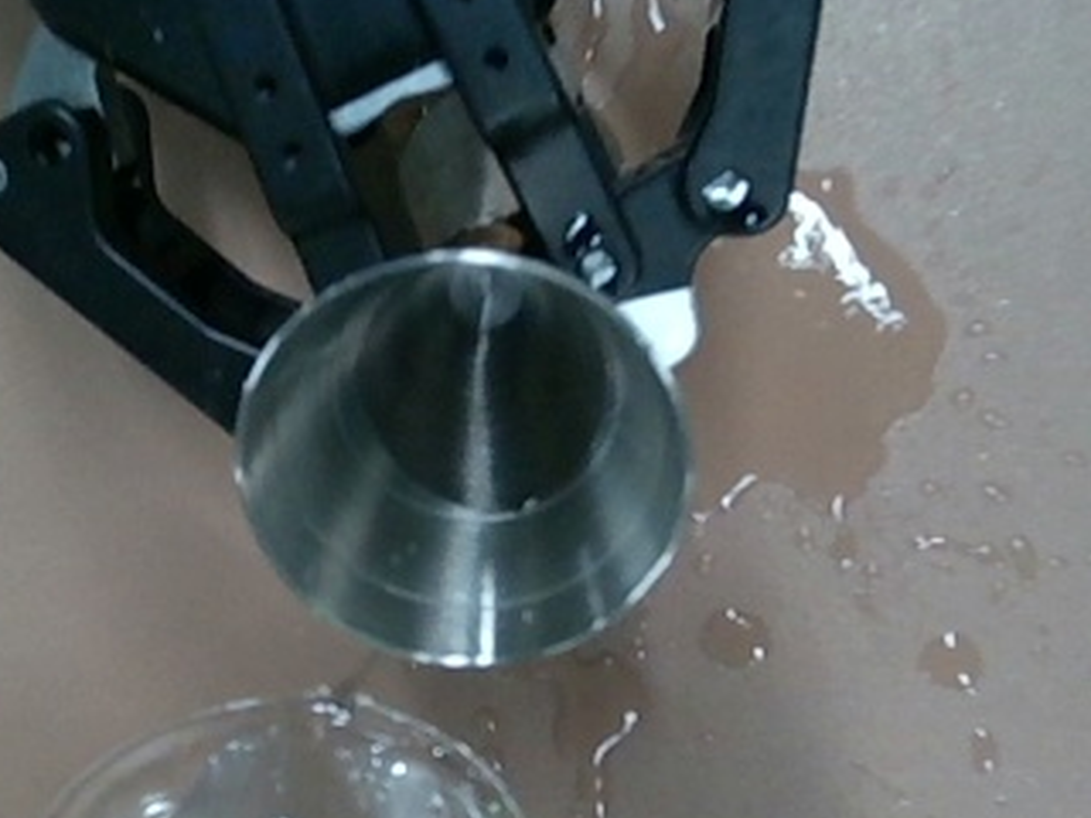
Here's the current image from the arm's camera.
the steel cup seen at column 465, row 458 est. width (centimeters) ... 4.9
